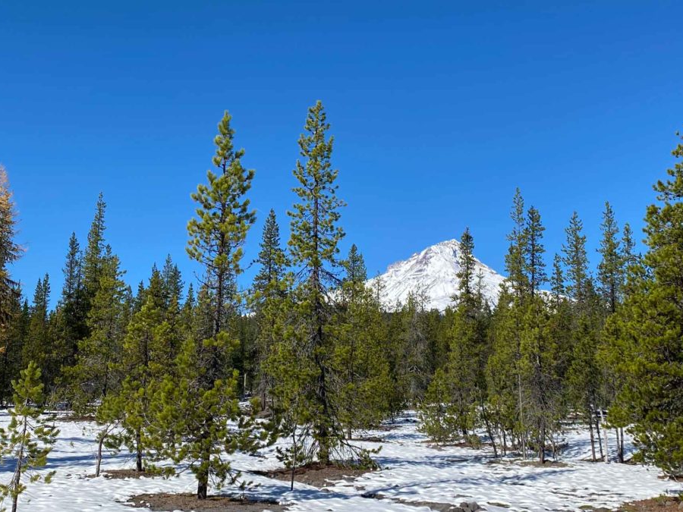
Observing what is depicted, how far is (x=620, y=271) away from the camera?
37216 mm

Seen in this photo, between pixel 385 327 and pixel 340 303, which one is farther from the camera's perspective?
pixel 385 327

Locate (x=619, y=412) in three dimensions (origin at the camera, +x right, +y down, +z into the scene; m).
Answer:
(7.77, 4.37, 14.29)

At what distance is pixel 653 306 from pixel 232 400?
39.4 ft

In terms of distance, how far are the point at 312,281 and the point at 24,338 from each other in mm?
41544

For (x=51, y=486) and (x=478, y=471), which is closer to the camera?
(x=51, y=486)

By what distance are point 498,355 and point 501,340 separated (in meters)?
0.91

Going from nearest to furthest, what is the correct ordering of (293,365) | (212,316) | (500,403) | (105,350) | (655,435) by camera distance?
1. (655,435)
2. (212,316)
3. (293,365)
4. (500,403)
5. (105,350)

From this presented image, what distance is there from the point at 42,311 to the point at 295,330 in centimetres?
5976

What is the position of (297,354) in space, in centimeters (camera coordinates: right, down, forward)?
(-186, 420, 2169)

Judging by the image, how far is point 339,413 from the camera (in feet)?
73.3

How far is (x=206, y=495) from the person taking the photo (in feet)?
50.8

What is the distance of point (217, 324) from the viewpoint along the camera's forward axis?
54.0 ft

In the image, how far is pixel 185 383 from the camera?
14128 millimetres

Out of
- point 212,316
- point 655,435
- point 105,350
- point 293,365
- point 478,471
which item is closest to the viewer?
point 655,435

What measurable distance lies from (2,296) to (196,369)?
31.9 metres

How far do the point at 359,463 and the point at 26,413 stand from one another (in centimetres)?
1515

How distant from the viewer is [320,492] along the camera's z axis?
17.3 m

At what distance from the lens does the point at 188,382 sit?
48.2 feet

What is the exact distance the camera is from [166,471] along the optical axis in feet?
46.1

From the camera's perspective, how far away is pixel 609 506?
648 inches

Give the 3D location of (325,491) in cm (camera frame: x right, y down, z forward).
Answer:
(-54, 815, 1767)

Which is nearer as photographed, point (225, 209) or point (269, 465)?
point (225, 209)
